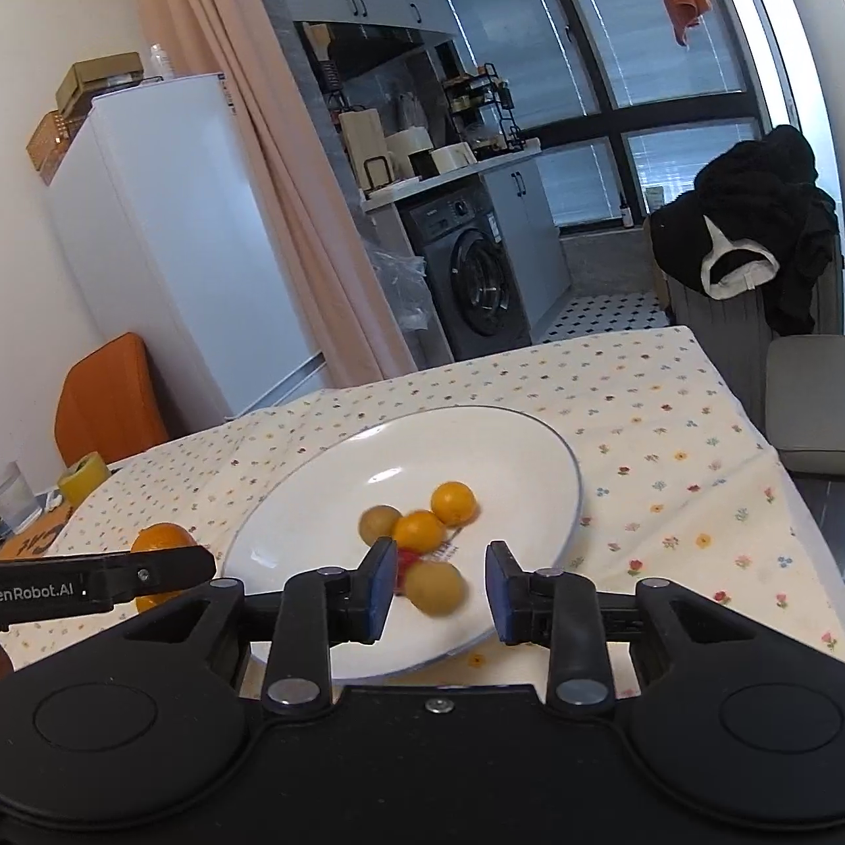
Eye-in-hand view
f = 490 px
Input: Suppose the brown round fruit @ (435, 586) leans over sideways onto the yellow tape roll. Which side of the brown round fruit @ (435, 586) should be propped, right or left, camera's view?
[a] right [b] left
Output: b
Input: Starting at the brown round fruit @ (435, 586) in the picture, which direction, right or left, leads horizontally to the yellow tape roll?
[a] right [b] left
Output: b
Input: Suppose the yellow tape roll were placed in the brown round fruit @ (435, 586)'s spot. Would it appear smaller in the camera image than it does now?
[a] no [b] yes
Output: a
